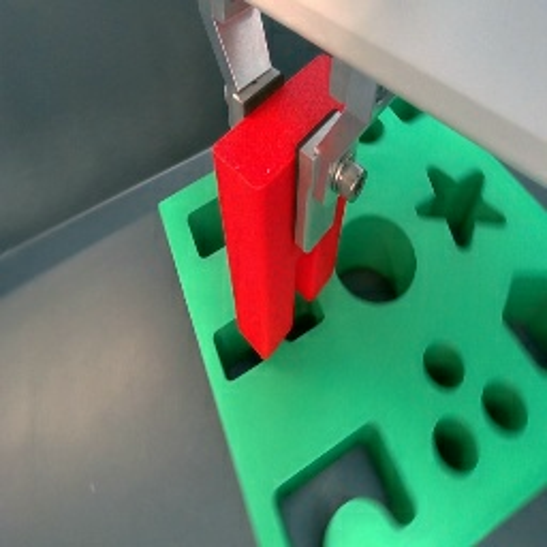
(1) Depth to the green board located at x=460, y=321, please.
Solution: about 19.3 cm
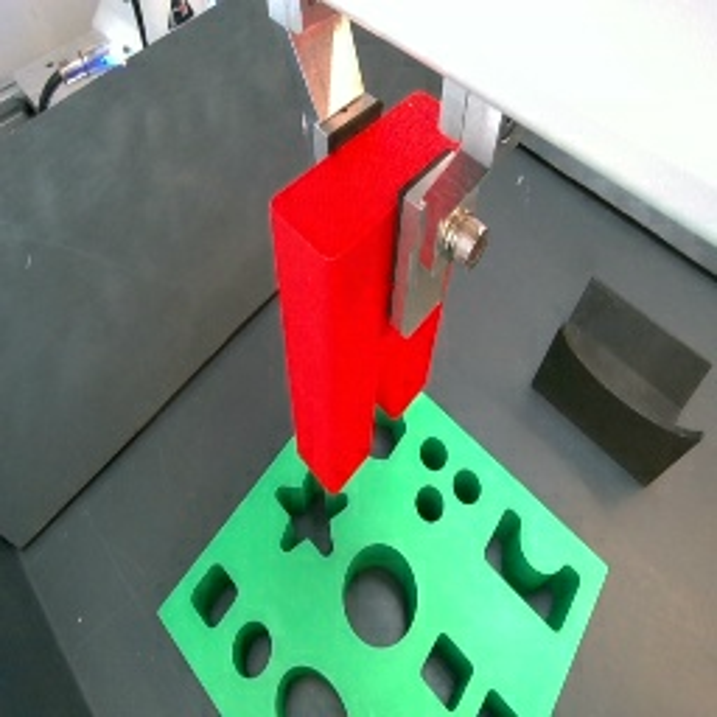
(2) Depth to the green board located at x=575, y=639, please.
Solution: about 29.6 cm
